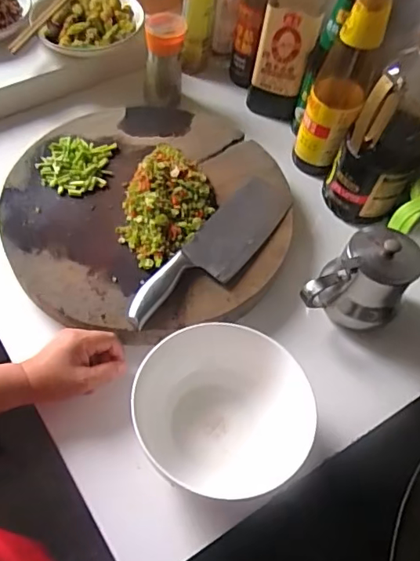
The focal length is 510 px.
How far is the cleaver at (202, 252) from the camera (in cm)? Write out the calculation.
Opposite edges: (280, 188), (139, 330)
Actual size ≈ 24.6 cm
Apparent size = √((280 - 139)² + (330 - 188)²) = 200 px
Depth = focal length × actual size / apparent size = 510 × 24.6 / 200 = 62.7 cm
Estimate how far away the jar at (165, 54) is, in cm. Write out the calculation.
Opposite edges: (165, 11), (164, 107)
Actual size ≈ 15.0 cm
Apparent size = √((165 - 164)² + (107 - 11)²) = 96 px
Depth = focal length × actual size / apparent size = 510 × 15.0 / 96 = 79.7 cm
